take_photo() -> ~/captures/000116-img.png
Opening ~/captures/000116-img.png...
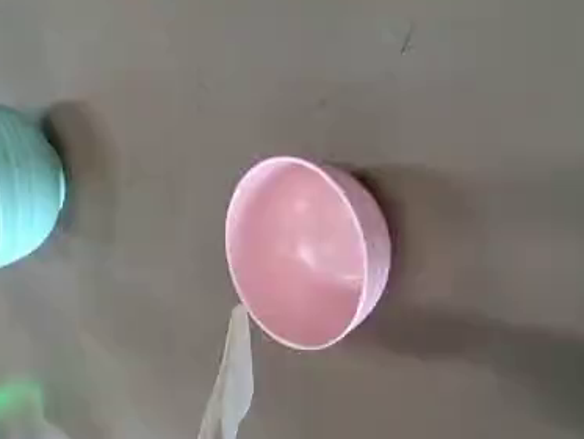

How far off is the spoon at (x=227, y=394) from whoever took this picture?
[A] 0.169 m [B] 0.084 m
A
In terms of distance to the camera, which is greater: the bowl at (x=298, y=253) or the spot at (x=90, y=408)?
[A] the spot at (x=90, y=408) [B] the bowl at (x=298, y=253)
A
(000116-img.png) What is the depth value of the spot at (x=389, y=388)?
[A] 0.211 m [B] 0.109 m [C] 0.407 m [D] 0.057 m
C
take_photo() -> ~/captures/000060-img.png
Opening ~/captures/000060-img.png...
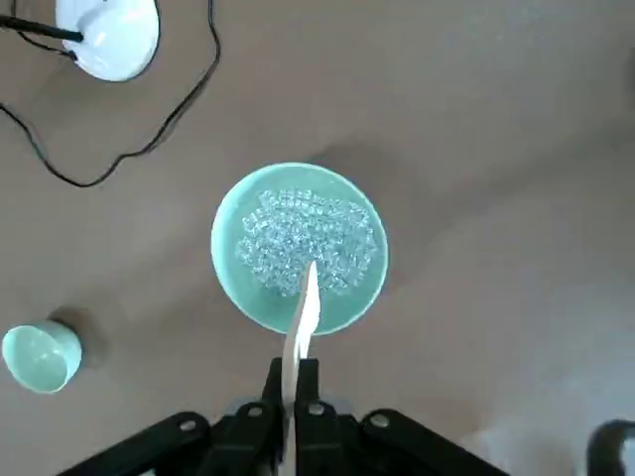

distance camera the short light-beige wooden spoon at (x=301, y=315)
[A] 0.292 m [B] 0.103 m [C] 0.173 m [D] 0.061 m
C
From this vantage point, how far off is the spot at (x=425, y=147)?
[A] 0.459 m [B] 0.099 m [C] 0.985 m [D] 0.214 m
A
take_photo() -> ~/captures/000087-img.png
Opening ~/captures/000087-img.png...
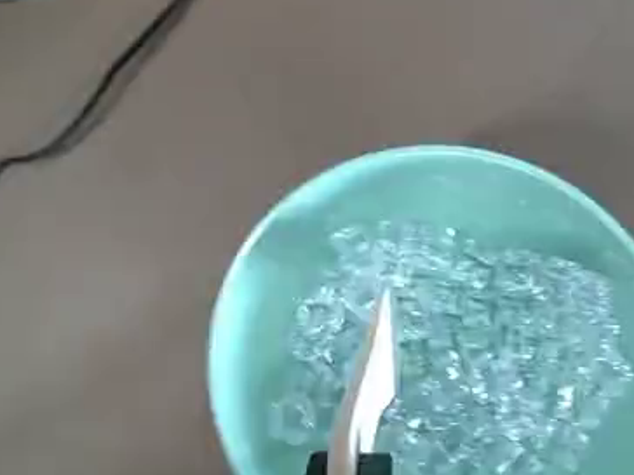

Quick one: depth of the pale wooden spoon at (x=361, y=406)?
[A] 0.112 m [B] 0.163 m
B
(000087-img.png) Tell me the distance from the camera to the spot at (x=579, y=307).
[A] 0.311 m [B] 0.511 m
A
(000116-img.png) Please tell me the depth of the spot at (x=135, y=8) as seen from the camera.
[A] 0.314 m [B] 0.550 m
B
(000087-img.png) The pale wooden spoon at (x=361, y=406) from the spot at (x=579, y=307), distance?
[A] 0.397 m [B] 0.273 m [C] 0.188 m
C
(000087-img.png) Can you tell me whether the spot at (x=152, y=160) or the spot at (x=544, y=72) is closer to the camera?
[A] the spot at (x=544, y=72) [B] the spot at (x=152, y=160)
A
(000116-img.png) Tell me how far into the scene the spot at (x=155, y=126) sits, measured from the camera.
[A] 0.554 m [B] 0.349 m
A
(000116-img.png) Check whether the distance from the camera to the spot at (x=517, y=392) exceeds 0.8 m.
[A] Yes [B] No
B
